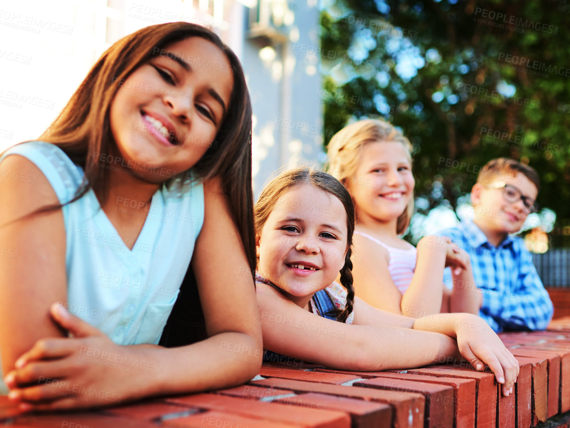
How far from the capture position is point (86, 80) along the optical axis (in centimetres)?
144

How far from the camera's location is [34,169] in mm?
1186

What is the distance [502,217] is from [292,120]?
407cm

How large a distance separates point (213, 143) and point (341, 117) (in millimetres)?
14544

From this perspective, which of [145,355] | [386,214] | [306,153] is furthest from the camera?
[306,153]

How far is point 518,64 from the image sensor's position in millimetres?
11762

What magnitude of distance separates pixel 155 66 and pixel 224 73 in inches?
7.6

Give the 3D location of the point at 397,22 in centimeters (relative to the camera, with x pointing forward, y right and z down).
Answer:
(1385, 307, -521)

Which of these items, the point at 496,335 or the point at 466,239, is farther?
the point at 466,239

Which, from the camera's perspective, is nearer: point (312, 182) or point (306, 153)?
point (312, 182)

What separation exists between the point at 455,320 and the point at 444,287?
4.10 feet

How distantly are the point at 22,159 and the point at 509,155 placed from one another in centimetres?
1246

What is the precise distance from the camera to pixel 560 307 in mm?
9833

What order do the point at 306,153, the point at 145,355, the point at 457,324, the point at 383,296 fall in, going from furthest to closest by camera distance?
the point at 306,153 > the point at 383,296 > the point at 457,324 > the point at 145,355

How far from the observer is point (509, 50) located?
12.2 metres

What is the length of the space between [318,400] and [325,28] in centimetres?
1474

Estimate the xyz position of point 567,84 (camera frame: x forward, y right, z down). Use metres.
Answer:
(10.30, 5.75, -2.63)

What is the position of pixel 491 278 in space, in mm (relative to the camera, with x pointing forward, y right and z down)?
(3506, 1429, 444)

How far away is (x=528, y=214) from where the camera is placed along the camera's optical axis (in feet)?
11.8

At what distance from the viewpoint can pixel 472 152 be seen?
1271cm

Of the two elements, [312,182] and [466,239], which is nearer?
[312,182]

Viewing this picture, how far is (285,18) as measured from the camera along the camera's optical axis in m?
6.86

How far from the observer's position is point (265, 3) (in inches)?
256
